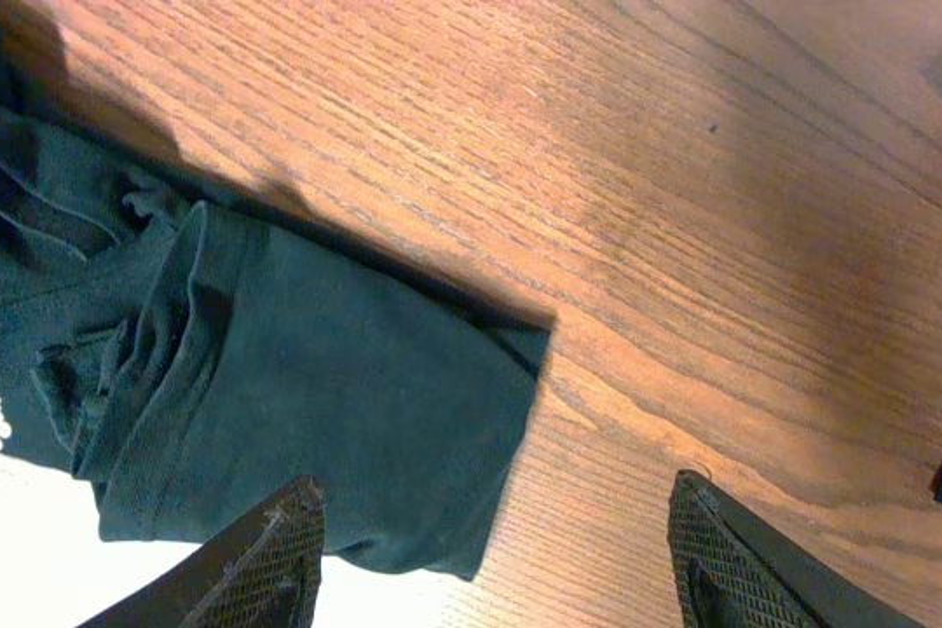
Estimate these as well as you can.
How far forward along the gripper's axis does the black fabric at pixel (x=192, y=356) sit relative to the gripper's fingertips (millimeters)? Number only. 127
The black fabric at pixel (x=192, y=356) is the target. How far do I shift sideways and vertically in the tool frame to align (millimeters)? left: 122, down: 40
